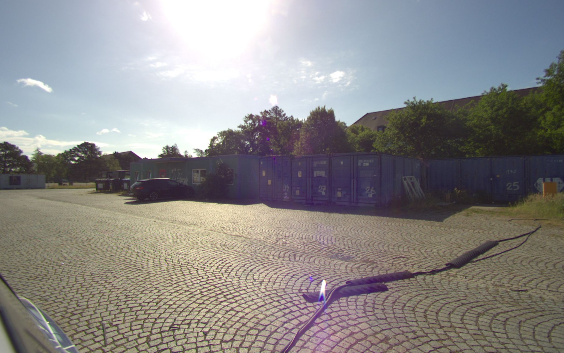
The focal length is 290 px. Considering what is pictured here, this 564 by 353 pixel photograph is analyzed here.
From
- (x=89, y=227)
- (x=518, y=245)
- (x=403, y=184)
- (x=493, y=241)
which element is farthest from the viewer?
(x=403, y=184)

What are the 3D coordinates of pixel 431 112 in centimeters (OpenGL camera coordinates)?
(1508, 602, -2873)

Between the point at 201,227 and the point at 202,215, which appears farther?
the point at 202,215

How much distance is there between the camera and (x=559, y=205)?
11179 millimetres

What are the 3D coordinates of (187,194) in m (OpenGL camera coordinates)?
(-6.50, -1.34, -21.18)

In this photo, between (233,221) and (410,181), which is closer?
(233,221)

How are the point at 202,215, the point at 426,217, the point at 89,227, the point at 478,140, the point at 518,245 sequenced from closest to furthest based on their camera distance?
the point at 518,245 → the point at 89,227 → the point at 426,217 → the point at 202,215 → the point at 478,140

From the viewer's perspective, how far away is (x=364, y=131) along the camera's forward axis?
63.6 metres

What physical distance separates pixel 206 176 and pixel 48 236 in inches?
548

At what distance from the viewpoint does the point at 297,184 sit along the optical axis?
52.9ft

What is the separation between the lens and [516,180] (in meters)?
15.6

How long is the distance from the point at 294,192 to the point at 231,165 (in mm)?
5979

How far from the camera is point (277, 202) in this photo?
1706 cm

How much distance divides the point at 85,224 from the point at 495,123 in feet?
104

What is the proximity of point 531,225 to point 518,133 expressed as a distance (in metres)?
21.6

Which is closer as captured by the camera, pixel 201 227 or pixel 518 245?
pixel 518 245

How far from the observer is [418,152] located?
31261 mm

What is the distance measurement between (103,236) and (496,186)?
18.7 m

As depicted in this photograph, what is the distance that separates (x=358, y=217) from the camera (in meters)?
11.7

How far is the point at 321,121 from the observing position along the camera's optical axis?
1763 inches

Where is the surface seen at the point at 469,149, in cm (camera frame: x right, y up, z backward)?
(2016, 269, -3077)

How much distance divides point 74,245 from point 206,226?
3979 mm

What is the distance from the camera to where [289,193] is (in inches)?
650
